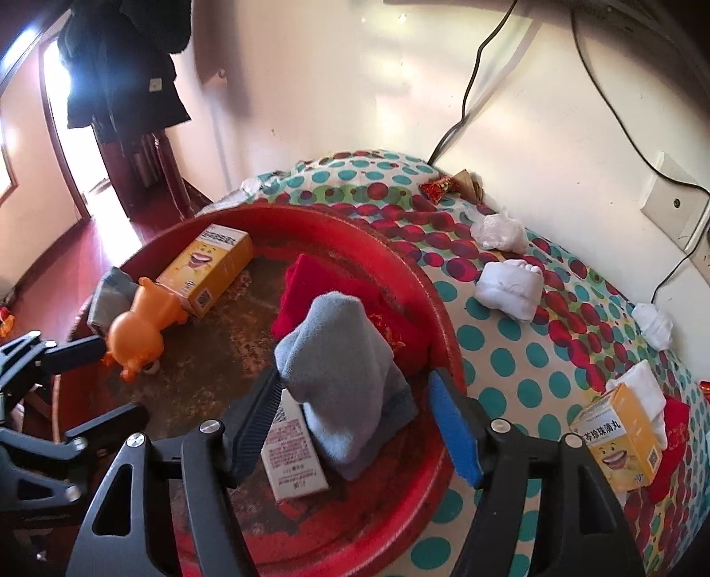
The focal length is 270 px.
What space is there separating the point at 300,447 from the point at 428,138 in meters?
0.41

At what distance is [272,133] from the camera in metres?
0.59

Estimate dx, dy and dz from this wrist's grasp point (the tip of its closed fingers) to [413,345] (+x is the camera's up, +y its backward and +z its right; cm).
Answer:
(0.9, -3.9, 3.6)

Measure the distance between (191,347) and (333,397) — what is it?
6.00 inches

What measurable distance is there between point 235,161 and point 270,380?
0.98 meters

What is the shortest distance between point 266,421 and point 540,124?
1.240 feet

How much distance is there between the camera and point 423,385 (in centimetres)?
17.3

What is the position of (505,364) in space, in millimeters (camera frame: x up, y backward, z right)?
(-49, -189, 119)

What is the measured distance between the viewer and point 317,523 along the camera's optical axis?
0.12 metres

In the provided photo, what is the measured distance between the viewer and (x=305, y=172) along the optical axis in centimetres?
34.0

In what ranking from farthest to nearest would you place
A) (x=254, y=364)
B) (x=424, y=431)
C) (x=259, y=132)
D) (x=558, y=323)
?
(x=259, y=132) > (x=558, y=323) > (x=254, y=364) > (x=424, y=431)

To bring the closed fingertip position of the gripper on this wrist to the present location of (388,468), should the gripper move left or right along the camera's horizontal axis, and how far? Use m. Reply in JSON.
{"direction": "right", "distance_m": 0.019}

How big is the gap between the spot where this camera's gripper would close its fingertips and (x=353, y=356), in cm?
3.0

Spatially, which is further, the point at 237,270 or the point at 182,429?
the point at 237,270

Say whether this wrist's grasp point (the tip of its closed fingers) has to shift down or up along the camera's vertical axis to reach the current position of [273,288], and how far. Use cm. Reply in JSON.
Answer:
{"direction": "up", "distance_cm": 4.9}

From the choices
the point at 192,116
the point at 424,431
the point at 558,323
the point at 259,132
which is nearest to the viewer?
the point at 424,431

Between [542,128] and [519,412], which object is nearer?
[519,412]

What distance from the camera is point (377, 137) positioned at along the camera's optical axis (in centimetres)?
40.1

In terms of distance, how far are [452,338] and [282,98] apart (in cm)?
62.7

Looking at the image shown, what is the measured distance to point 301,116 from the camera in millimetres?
484

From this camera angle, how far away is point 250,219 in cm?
25.6

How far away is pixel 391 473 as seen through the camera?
141mm

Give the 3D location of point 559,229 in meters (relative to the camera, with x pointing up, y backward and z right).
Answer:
(0.095, -0.275, 0.269)

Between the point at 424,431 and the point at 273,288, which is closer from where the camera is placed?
the point at 424,431

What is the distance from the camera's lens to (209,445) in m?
0.06

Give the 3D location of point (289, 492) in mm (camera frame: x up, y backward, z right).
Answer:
(-96, -110, -32)

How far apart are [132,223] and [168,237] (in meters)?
1.92
